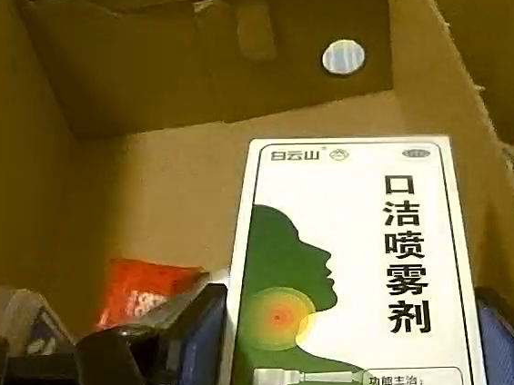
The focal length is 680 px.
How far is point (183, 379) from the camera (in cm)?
10.3
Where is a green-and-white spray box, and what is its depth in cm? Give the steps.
Position in the image: (353, 380)
Opposite edges: (228, 316), (477, 320)
Apparent span = sqrt((477 - 228)**2 + (320 - 316)**2) = 249 px
Actual span ~ 4.9 cm
Distance = focal length * actual span / apparent span = 680 * 4.9 / 249 = 13.4 cm
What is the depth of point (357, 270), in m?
0.140
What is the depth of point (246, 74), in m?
0.395
